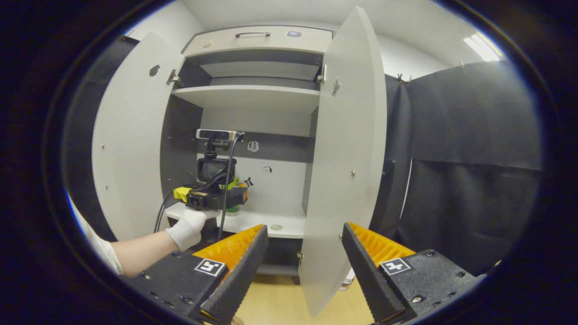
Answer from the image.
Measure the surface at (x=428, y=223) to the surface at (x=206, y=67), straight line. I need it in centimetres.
That's roughly 154.9 cm.
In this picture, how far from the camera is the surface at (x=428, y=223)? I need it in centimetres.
I'd estimate 67.0 cm.
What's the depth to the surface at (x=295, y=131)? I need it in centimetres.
Around 63.3 cm.
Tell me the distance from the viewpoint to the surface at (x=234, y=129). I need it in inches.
Roughly 24.8 in from the viewpoint.
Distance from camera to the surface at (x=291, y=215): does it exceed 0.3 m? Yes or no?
Yes.
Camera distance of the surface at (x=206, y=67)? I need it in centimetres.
The surface at (x=206, y=67) sits about 48.2 cm away.
